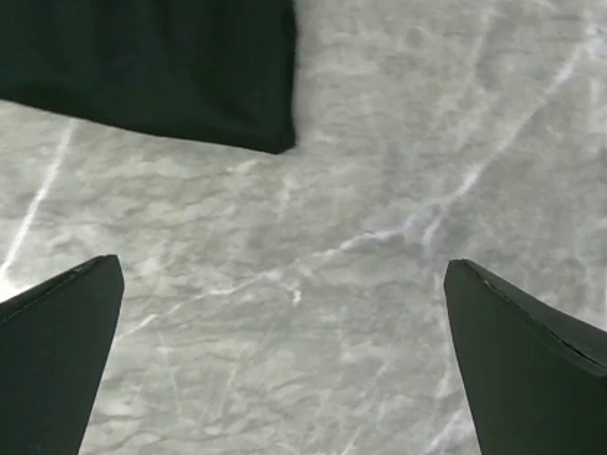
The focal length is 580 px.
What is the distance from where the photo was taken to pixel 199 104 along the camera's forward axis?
28.3 cm

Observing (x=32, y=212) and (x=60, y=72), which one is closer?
(x=60, y=72)

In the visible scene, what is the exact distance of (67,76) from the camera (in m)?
0.271

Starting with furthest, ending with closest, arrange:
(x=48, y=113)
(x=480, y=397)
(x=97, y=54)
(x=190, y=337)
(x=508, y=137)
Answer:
1. (x=508, y=137)
2. (x=190, y=337)
3. (x=48, y=113)
4. (x=97, y=54)
5. (x=480, y=397)

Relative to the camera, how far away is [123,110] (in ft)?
0.924

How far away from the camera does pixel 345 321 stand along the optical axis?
1.175ft

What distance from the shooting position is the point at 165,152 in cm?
31.4

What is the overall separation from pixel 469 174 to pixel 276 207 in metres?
0.123

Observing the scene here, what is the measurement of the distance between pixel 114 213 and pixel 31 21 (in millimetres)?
106

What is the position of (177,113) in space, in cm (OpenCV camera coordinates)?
(-6.3, -5.7, 28.3)

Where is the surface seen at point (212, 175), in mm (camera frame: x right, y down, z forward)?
(-51, -29, 323)

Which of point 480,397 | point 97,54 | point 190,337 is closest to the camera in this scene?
point 480,397

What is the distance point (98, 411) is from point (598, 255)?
33.6cm

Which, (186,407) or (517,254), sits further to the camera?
(517,254)

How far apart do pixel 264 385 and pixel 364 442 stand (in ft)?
0.260

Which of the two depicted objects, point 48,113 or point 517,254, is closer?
point 48,113

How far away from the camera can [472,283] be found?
0.423ft

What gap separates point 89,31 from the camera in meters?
0.265

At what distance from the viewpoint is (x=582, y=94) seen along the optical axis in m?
0.365

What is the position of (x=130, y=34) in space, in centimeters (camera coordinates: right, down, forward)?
(-8.3, -9.3, 27.1)

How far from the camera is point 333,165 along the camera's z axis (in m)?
0.337

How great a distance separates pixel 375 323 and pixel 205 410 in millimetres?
116

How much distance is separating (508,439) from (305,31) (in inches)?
10.31
